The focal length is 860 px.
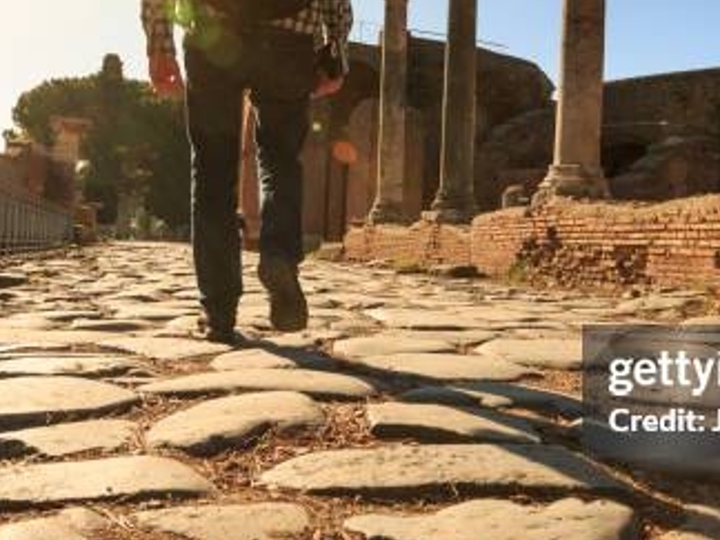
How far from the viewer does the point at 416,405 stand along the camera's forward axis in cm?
230

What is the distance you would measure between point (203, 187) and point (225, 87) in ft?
1.28

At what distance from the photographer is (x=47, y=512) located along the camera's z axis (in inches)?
60.2

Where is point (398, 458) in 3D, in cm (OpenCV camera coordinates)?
(8, 39, 181)

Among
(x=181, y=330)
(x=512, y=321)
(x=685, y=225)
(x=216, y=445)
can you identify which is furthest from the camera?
(x=685, y=225)

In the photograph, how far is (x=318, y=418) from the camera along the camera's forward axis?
7.13ft

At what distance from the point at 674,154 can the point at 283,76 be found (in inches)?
690

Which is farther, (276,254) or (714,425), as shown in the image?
(276,254)

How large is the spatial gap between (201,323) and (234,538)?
2234mm

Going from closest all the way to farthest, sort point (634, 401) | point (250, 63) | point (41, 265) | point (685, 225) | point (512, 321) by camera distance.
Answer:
point (634, 401)
point (250, 63)
point (512, 321)
point (685, 225)
point (41, 265)

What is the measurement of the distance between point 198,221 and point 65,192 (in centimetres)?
2005

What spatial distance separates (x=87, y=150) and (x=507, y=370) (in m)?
42.2

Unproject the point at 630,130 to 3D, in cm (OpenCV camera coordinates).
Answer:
(747, -388, 2297)

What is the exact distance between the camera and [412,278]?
32.8ft

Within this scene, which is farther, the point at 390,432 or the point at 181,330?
the point at 181,330

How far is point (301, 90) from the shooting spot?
323 cm

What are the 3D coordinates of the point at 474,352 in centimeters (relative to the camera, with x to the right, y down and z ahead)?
(47, 33, 345)

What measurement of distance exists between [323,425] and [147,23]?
176cm

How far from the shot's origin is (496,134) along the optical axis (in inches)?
974

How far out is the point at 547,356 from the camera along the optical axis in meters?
3.32

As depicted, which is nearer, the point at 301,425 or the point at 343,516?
the point at 343,516

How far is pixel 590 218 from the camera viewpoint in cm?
881

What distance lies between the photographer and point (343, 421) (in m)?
2.19
